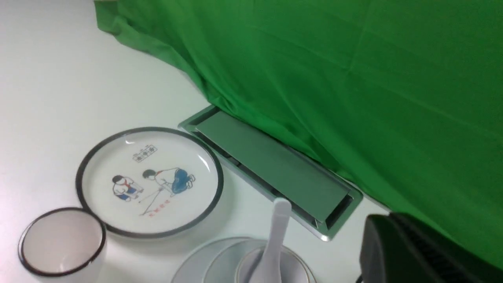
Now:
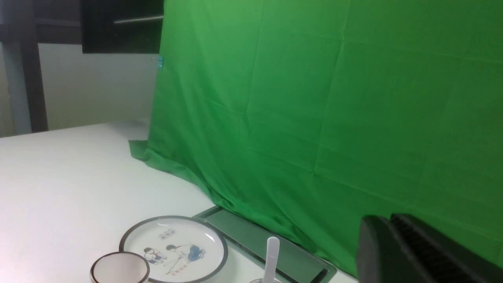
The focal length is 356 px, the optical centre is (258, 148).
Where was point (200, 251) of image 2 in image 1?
[188, 178]
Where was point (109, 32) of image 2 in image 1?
out of view
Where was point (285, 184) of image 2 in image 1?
[304, 83]
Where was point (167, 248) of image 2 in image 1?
[144, 175]
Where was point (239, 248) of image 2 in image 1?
[237, 169]
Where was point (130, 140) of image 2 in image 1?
[97, 2]
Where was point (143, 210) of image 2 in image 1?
[112, 115]
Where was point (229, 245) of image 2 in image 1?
[225, 166]
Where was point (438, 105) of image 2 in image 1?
out of view
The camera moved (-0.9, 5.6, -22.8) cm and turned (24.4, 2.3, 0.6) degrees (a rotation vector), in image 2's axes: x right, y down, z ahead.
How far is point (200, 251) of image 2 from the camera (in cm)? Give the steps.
Same point in image 1: (188, 178)
Lens distortion: small
With the camera's turn undone = (188, 178) rotated by (-24.4, -2.3, -0.6) degrees = (163, 349)
Parallax in y = 349 - 251 = 98 px
Pixels from centre = 349 - 148 = 201 px
Depth = (focal length * move down - pixels from centre * move ahead) / parallax = (356 * 5.6 - 201 * (-22.8)) / 98 = (1993.6 - (-4582.8)) / 98 = 6576.4 / 98 = 67.1 cm
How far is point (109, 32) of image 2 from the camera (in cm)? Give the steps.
Same point in image 1: out of view, so can't triangulate
Estimated depth ≈ 103.9 cm
